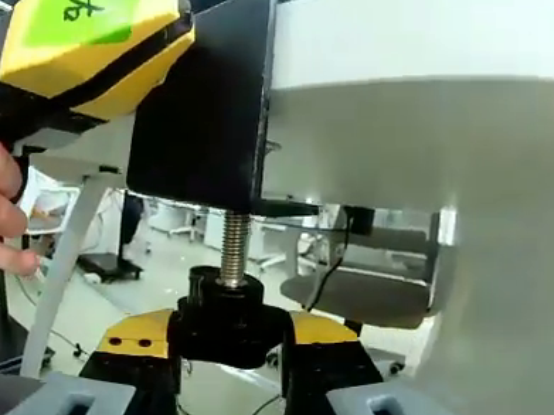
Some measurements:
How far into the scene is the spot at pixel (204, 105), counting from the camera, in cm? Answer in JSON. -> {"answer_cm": 6.4}
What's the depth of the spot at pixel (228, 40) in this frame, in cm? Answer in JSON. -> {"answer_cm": 6.1}
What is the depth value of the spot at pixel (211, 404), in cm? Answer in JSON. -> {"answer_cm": 82.2}
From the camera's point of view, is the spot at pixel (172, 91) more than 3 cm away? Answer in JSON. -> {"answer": true}
